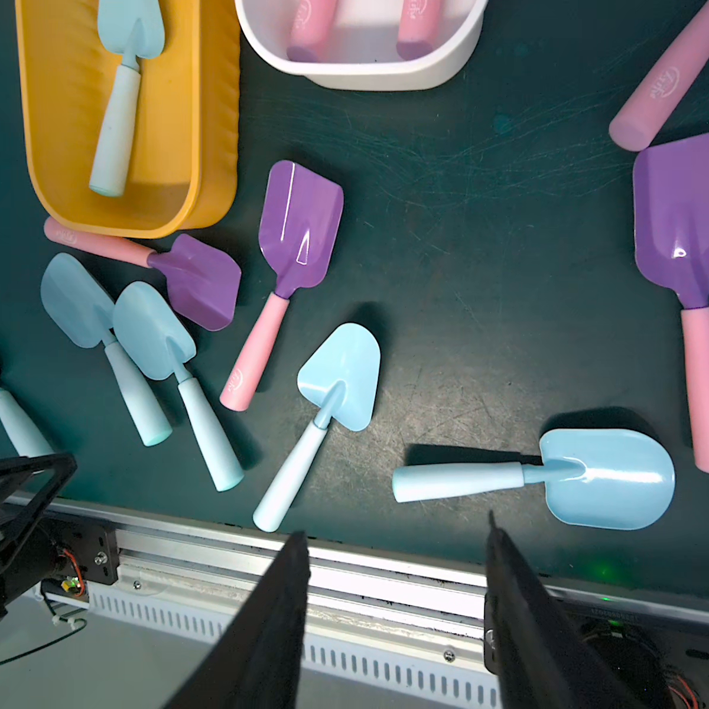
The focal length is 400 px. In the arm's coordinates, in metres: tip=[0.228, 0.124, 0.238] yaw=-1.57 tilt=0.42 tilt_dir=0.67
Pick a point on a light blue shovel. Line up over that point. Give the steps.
Light blue shovel: pixel (339, 370)
Spot straight below the gripper: (468, 364)
Error right in the picture ≈ -0.106 m
Error up in the picture ≈ -0.009 m
Picture right, in the arm's axes = (cos(yaw), sin(yaw)) = (cos(-1.57), sin(-1.57)) = (0.001, -1.000)
Picture up, in the arm's axes = (-sin(yaw), cos(yaw)) = (1.000, 0.001)
Move = error right × picture right + error up × picture up = -0.106 × (0.001, -1.000) + (-0.009) × (1.000, 0.001) = (-0.009, 0.106) m
Goal = tip + move = (0.228, 0.124) + (-0.009, 0.106) = (0.219, 0.230) m
Length of the move = √((-0.009)² + 0.106²) = 0.106 m
Already lined up (within 0.02 m)? 0.106 ≥ 0.02, so no
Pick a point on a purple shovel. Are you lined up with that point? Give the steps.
Purple shovel: pixel (693, 175)
Spot straight below the gripper: (468, 364)
Error right in the picture ≈ 0.135 m
Error up in the picture ≈ 0.123 m
Picture right, in the arm's axes = (cos(yaw), sin(yaw)) = (cos(-1.57), sin(-1.57)) = (0.001, -1.000)
Picture up, in the arm's axes = (-sin(yaw), cos(yaw)) = (1.000, 0.001)
Move = error right × picture right + error up × picture up = 0.135 × (0.001, -1.000) + 0.123 × (1.000, 0.001) = (0.123, -0.135) m
Goal = tip + move = (0.228, 0.124) + (0.123, -0.135) = (0.351, -0.011) m
Length of the move = √(0.123² + (-0.135)²) = 0.183 m
Lined up (within 0.02 m)? 0.183 ≥ 0.02, so no
